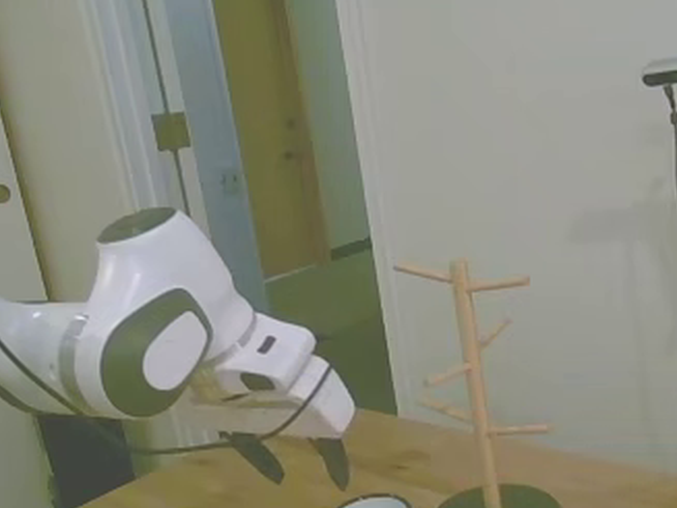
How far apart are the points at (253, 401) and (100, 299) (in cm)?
19.3
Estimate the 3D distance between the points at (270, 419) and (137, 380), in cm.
18.9
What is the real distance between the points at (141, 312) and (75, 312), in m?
0.067
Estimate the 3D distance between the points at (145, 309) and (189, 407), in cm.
21.9
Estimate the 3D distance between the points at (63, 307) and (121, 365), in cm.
10.5
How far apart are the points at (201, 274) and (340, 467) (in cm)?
26.3
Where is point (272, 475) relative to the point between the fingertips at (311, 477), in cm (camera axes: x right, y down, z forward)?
-4.4, -0.1, 0.6
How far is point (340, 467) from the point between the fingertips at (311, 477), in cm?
5.8
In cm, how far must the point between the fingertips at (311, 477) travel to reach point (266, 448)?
5.8
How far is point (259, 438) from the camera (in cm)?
86.4
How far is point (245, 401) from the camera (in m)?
0.786
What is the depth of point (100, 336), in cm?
61.7
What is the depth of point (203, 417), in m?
0.832
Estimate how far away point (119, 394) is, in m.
0.617
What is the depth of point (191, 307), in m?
0.660
